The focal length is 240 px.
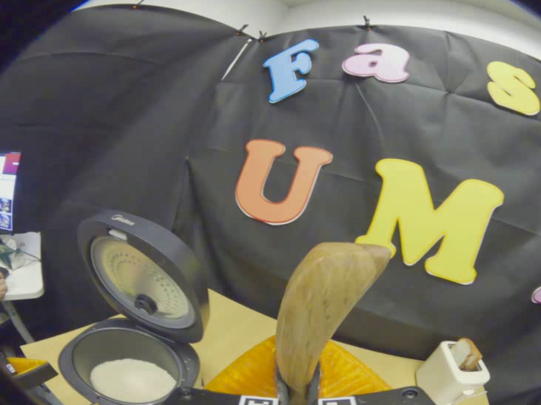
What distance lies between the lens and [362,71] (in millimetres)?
712

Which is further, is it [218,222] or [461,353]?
[218,222]

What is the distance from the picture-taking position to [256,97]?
96.6 cm

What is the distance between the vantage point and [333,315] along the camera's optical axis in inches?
3.06

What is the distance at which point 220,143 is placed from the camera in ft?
3.259

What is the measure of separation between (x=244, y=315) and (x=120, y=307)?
0.524m

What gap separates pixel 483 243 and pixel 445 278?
14.7 cm

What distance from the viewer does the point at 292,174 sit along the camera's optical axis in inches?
31.31

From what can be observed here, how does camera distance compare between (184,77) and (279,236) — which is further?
(184,77)

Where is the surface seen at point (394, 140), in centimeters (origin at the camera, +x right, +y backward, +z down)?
(34.4, -61.6, -21.9)

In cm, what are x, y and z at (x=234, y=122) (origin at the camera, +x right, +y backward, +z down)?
(-15.3, -98.4, -39.3)

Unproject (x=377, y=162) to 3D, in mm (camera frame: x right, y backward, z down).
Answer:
(296, -640, -141)

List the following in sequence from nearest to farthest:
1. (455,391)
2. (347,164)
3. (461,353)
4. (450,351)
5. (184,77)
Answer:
1. (455,391)
2. (461,353)
3. (450,351)
4. (347,164)
5. (184,77)

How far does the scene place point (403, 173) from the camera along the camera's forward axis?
58.7 cm

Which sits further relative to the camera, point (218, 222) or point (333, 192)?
point (218, 222)

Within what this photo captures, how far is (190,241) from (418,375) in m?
1.056

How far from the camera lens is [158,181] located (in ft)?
3.136

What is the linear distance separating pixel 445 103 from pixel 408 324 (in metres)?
0.744

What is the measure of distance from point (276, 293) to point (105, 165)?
2.850 feet

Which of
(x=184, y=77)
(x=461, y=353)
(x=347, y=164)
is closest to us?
(x=461, y=353)

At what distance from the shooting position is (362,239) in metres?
0.632

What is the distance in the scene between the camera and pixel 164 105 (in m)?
0.880

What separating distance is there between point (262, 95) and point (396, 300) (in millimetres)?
984
